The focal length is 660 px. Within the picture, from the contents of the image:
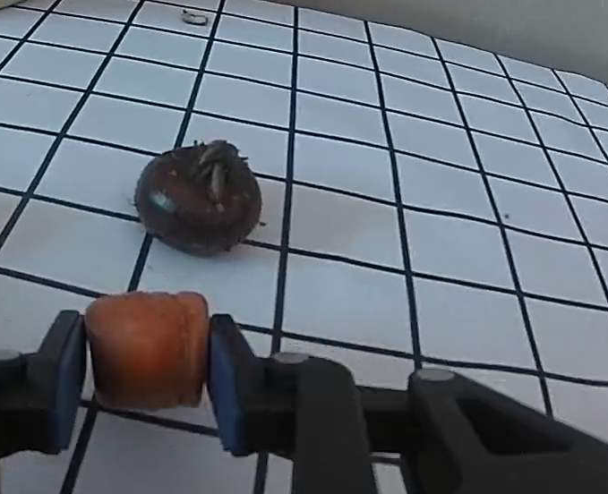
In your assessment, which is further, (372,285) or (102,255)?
(372,285)

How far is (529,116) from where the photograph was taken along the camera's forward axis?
37.7 cm

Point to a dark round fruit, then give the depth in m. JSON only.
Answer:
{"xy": [201, 195], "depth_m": 0.215}

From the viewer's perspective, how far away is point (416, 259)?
0.255 meters

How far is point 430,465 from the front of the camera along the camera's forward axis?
8.4 centimetres

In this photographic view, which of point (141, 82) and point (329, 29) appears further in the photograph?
point (329, 29)

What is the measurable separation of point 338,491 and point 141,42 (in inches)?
12.31

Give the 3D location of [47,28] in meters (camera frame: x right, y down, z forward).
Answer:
(-0.136, -0.118, 0.327)

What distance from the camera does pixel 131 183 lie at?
0.815 ft

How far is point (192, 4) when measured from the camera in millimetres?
388

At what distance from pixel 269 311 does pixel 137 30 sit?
207 mm

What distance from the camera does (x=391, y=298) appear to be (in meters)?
0.236

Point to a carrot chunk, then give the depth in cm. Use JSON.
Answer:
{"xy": [146, 349], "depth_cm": 13.1}

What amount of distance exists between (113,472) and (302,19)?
32.3 centimetres

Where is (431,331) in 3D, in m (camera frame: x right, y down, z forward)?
(0.045, 0.029, 0.228)

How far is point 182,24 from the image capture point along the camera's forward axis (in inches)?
14.33

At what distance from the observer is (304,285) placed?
231 millimetres

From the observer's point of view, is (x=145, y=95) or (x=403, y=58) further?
(x=403, y=58)

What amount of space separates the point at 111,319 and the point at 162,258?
9.0cm
